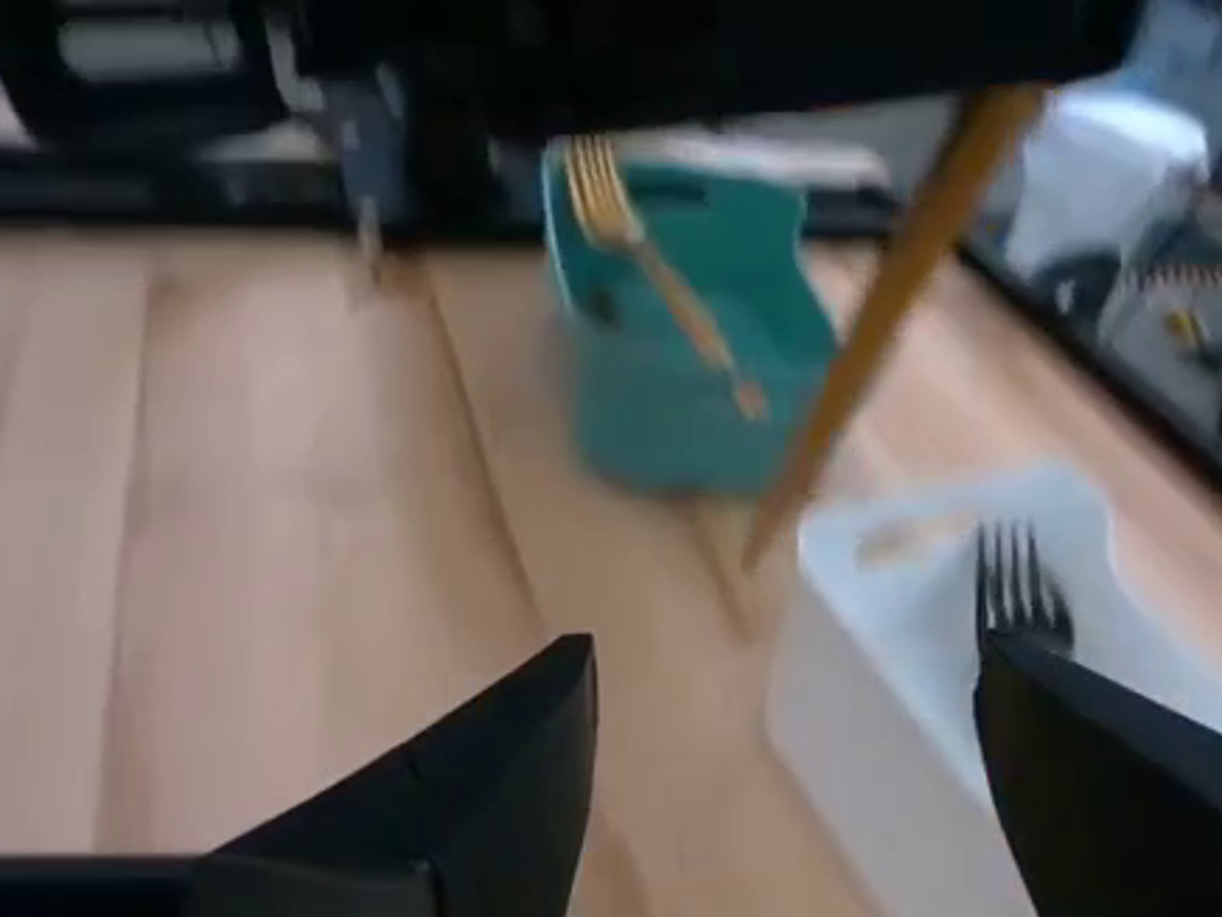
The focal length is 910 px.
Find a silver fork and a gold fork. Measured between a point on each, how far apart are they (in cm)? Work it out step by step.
Silver fork: pixel (1018, 601), depth ≈ 32.6 cm
Gold fork: pixel (609, 220), depth ≈ 47.5 cm
Difference in the image plane ≈ 24.7 cm
Depth difference = 47.5 − 32.6 = 14.9 cm
Total distance = √(difference in the image plane² + depth difference²) = √(24.7² + 14.9²) = 28.8 cm
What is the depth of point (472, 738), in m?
0.075
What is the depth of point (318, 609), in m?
0.320
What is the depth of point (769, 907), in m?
0.273
